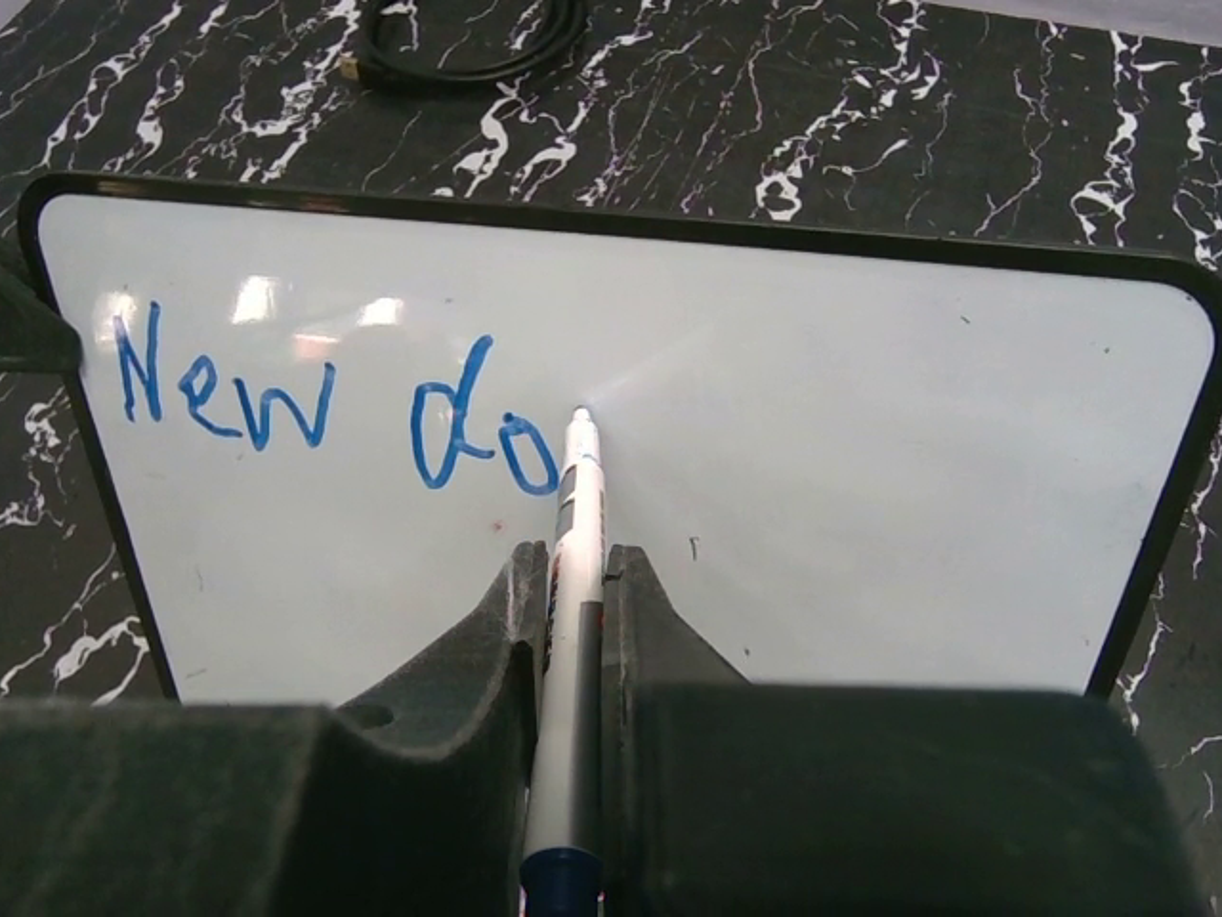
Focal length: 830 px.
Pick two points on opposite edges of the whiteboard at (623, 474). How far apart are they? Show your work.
Real span ≈ 29.8 cm
Edges: (86, 434), (1177, 516)
Apparent span = √((1177 - 86)² + (516 - 434)²) = 1094 px
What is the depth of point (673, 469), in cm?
21.2
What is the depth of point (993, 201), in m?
0.42
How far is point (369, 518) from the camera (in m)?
0.24
